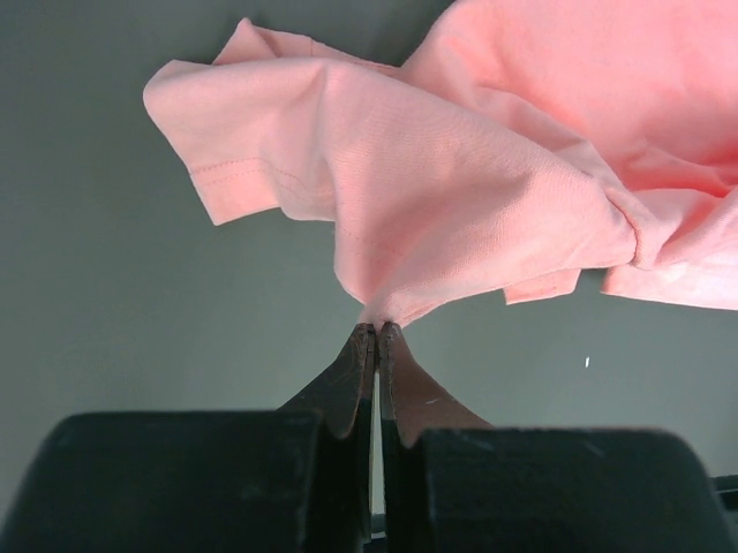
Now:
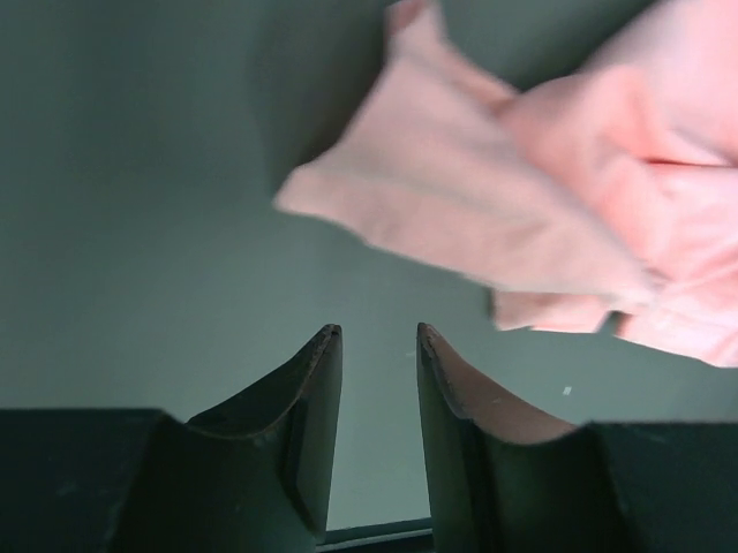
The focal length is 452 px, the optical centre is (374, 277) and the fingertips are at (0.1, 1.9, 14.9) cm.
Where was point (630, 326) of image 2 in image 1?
[617, 280]
